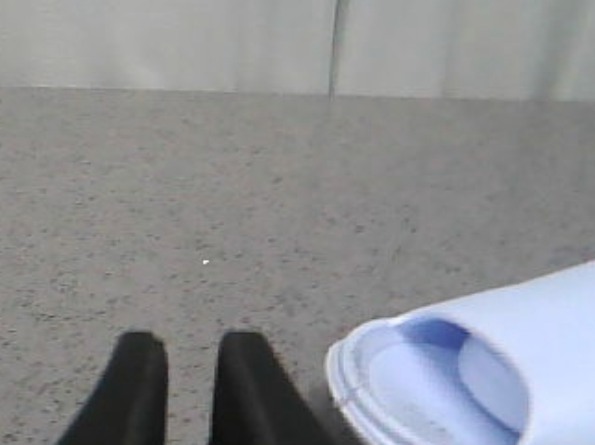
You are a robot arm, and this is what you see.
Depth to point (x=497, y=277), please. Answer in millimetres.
Estimated at 449 millimetres.
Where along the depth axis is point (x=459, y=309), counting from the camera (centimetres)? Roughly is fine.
Its depth is about 33 centimetres.
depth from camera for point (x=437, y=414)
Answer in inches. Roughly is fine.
Looks like 12 inches.
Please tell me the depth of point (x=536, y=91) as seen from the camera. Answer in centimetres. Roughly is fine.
The camera is 74 centimetres from point (x=536, y=91).
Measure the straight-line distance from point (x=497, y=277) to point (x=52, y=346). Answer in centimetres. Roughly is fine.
Around 22 centimetres.
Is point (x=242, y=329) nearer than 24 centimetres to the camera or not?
No
